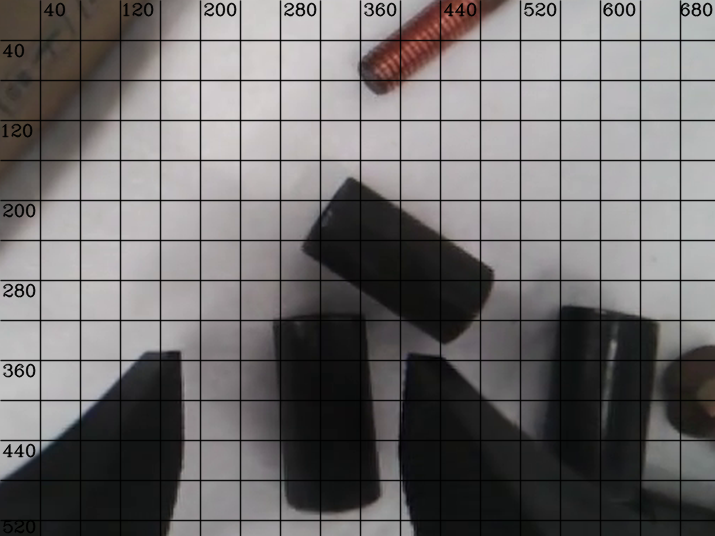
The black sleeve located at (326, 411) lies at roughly 0.121 metres from the camera.
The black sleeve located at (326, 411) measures 0.017 metres across.
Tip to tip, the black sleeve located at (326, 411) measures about 0.034 metres.
